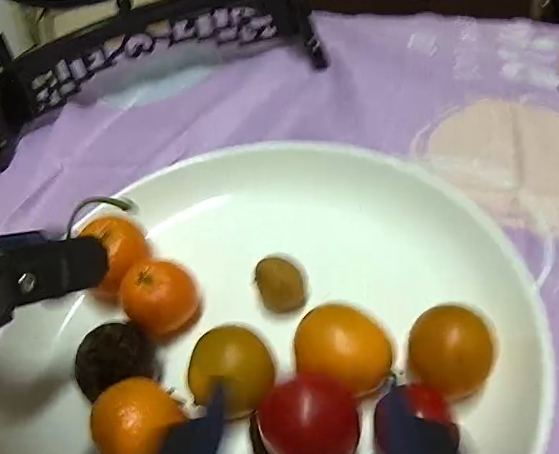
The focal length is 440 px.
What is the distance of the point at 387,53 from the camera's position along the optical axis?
42.6 cm

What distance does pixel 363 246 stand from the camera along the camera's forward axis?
0.222 m

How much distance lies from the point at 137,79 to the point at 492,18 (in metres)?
0.847

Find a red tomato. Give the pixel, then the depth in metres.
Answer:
[308, 421], 0.119 metres

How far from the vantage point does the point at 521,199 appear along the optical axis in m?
0.236

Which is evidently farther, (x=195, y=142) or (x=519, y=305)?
(x=195, y=142)

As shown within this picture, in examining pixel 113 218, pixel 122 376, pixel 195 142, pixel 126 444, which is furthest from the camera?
pixel 195 142

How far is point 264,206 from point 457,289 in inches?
4.65

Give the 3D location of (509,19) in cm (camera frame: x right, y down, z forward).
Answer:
(53.7, -51.7, 87.3)

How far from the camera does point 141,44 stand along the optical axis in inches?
17.82

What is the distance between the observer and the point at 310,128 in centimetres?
33.6

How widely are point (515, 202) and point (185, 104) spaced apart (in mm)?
316

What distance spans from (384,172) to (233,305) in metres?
0.105

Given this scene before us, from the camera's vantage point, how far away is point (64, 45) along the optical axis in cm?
42.7

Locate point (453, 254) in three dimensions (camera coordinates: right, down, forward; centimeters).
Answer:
(8.1, 1.2, 19.4)

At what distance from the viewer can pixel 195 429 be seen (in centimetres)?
9.3

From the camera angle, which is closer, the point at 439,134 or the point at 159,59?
the point at 439,134

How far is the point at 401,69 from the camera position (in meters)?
0.394
